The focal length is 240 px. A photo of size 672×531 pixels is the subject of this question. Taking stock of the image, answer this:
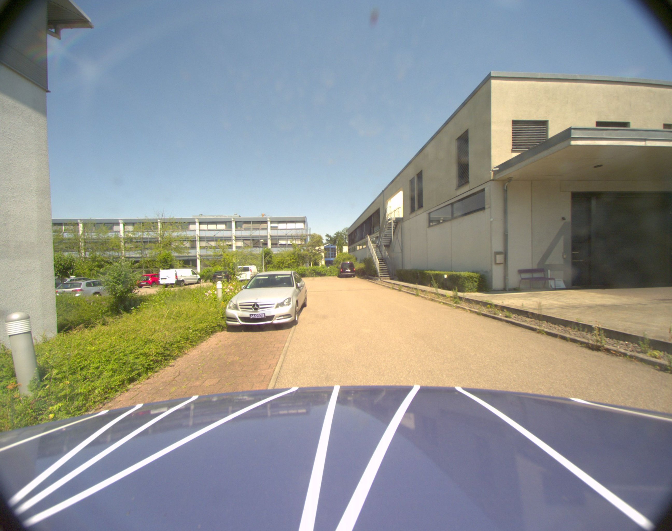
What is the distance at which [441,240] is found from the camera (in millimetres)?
14109

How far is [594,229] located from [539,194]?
338 cm

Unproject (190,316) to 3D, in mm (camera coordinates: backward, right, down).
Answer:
(-6362, -3952, 1306)

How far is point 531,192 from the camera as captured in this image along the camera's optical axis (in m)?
10.1

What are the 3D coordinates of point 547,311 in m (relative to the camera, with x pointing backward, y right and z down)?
(-6.77, 6.03, 1.23)

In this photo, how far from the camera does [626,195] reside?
10.5 m

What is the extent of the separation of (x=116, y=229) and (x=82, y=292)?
3399 centimetres

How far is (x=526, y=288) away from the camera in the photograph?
1010 cm

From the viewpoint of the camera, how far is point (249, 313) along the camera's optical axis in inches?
220

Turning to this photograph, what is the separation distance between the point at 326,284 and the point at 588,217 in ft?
53.3

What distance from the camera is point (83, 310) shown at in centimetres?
1232

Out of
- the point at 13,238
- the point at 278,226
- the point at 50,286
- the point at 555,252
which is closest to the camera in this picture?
the point at 13,238

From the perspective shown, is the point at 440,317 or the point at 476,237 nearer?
the point at 440,317

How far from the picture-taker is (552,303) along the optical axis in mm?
7800

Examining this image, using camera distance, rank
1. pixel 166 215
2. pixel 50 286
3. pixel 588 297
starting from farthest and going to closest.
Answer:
pixel 166 215
pixel 588 297
pixel 50 286

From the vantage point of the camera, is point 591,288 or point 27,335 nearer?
point 27,335

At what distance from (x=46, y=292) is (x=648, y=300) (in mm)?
17815

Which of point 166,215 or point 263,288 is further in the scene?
point 166,215

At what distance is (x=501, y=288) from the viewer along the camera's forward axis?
10.1 m

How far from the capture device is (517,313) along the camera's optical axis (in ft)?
21.7

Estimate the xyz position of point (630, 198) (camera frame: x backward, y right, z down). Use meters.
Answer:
(-10.71, 13.31, -3.15)

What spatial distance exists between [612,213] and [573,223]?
6.74ft

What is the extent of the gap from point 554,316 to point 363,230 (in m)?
33.1
